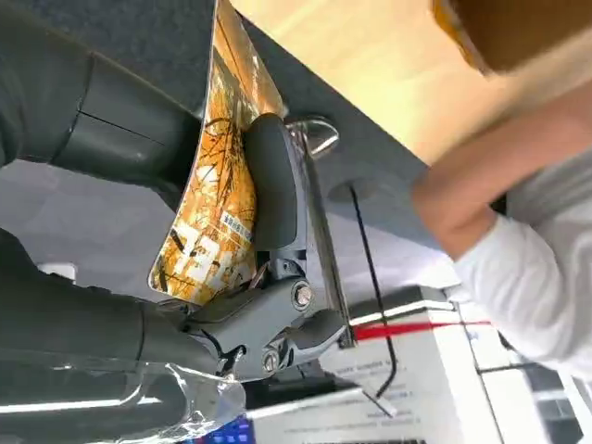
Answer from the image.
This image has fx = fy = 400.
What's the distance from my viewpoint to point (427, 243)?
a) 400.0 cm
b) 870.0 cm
a
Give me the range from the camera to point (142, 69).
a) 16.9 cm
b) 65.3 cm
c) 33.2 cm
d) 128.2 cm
d
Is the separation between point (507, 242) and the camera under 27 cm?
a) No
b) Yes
a
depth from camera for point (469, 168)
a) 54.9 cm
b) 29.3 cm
a
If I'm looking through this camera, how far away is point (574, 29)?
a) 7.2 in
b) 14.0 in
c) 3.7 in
a
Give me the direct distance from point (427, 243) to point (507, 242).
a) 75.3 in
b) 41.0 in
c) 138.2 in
c
